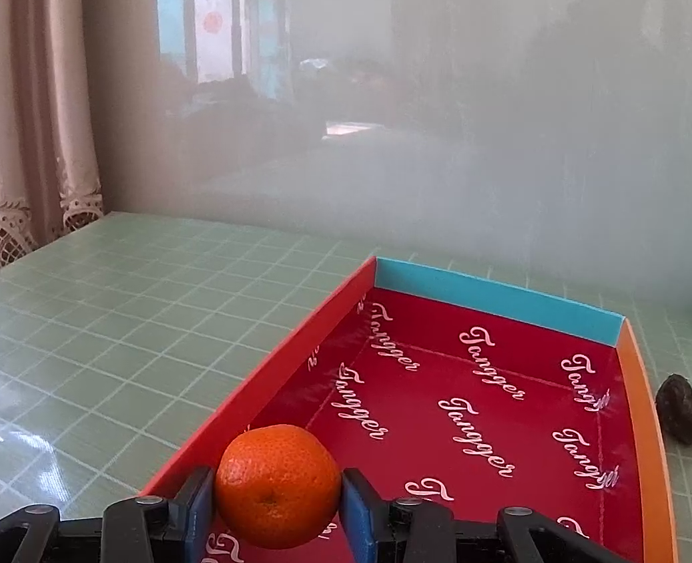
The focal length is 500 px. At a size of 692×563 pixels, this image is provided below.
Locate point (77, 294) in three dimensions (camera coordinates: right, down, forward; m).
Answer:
(-0.220, 0.006, 0.369)

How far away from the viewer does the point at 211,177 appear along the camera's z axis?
0.582m

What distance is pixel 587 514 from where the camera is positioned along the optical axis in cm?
19.8

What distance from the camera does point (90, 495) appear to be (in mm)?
186

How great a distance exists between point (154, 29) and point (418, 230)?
0.404m

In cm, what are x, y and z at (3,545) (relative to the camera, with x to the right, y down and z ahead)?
(-6.2, 4.6, 6.5)

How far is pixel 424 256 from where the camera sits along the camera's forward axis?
18.85 inches

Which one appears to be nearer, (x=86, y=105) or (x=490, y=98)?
(x=490, y=98)

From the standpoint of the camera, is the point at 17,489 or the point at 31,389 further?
the point at 31,389

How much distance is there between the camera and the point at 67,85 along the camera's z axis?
52.4 cm

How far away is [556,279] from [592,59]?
21.8 centimetres

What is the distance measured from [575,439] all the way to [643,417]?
6.5cm

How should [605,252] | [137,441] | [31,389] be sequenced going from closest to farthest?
[137,441] → [31,389] → [605,252]

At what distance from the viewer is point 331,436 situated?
0.781 feet

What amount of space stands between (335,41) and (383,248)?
225mm

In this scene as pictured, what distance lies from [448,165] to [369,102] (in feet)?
0.333

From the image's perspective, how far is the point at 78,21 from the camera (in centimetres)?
50.6

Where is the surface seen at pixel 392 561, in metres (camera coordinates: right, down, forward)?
(0.011, 0.056, 0.090)

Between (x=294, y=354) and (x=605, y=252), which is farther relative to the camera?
(x=605, y=252)

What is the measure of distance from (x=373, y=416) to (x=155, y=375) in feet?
0.428

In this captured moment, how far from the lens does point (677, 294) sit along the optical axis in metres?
0.437

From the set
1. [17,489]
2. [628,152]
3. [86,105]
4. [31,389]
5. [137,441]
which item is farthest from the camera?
[86,105]

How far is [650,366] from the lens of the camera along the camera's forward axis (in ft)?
1.062
